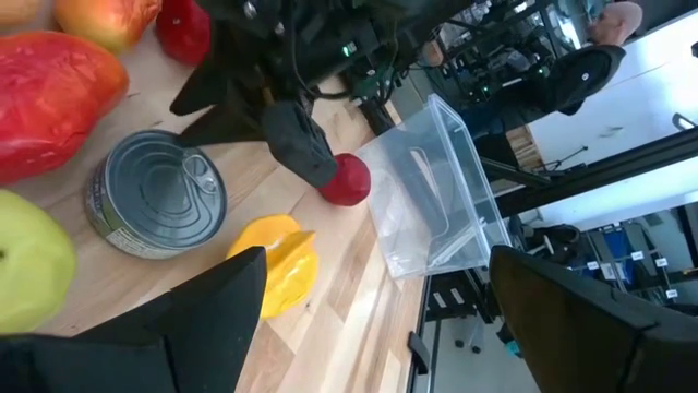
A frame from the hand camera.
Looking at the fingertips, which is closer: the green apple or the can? green apple
